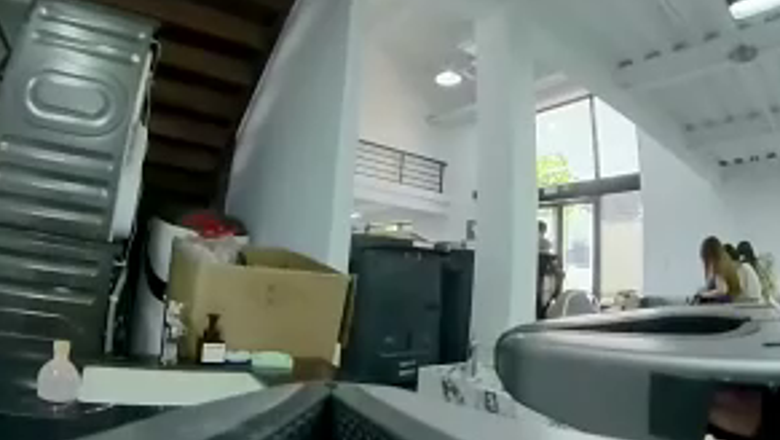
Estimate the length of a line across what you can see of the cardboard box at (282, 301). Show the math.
Real size ≈ 53.4 cm
Edge pixels: (180, 301), (347, 301)
Size in the image = 347 − 180 = 167 px
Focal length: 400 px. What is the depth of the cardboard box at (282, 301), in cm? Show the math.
Distance from the camera = focal length × real size / size in the image = 400 × 53.4 / 167 = 127.9 cm
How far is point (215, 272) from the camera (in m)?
1.152
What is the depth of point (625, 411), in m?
0.086
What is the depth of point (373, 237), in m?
1.812
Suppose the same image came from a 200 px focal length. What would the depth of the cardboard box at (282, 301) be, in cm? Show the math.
Distance from the camera = focal length × real size / size in the image = 200 × 53.4 / 167 = 64.0 cm
